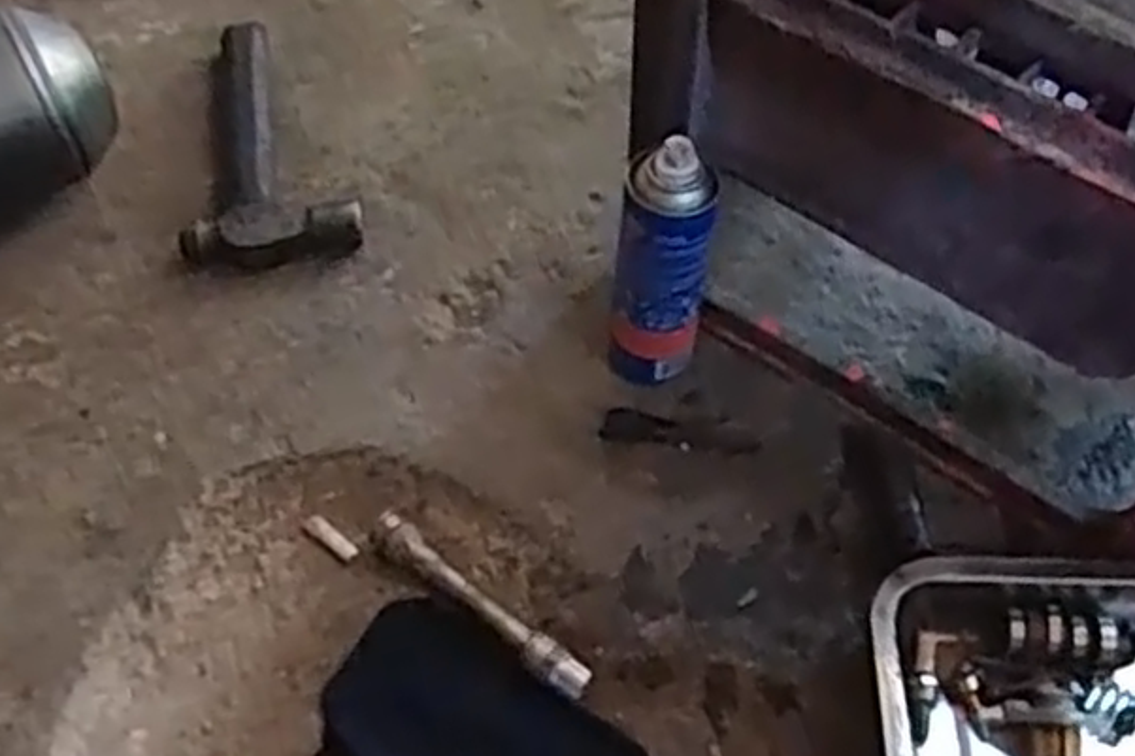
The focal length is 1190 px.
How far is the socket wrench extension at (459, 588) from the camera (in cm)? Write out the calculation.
Opposite edges: (377, 521), (585, 689)
Actual size parallel to the image plane ≈ 14.6 cm
Size in pixels = √((585 − 377)² + (689 − 521)²) = 267 px
Distance from the camera = focal length × actual size / size in pixels = 1190 × 14.6 / 267 = 65.1 cm
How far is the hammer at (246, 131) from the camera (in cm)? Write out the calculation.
Opposite edges: (257, 21), (257, 270)
Actual size parallel to the image plane ≈ 16.6 cm
Size in pixels = 270 − 21 = 249 px
Distance from the camera = focal length × actual size / size in pixels = 1190 × 16.6 / 249 = 79.3 cm
